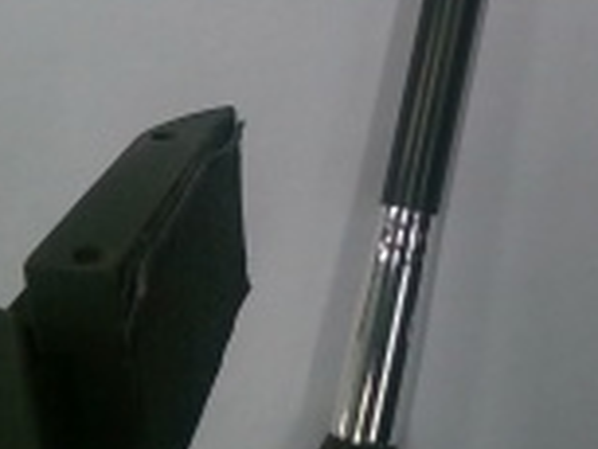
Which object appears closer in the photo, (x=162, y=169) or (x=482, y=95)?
(x=162, y=169)

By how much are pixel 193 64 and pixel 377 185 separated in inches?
1.82

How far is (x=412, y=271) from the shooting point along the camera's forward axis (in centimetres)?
17.2

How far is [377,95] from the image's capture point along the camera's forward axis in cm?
17.9

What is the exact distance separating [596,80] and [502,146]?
25mm

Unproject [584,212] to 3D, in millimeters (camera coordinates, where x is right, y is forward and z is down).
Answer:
(61, 176, -2)

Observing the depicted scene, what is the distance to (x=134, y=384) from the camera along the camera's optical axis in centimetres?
7.7

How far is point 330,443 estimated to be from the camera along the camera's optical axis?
173 millimetres

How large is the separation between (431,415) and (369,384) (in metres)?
0.017

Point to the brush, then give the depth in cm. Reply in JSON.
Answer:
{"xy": [408, 232], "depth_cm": 17.0}

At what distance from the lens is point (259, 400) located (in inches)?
7.13

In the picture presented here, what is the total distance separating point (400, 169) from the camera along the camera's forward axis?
0.169 meters

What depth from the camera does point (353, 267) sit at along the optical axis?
0.180m

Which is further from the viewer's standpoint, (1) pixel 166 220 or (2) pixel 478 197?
(2) pixel 478 197

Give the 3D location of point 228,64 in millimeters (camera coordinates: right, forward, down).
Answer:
(-14, 181, -34)

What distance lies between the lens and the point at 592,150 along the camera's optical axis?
176 millimetres

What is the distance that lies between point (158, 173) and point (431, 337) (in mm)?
102
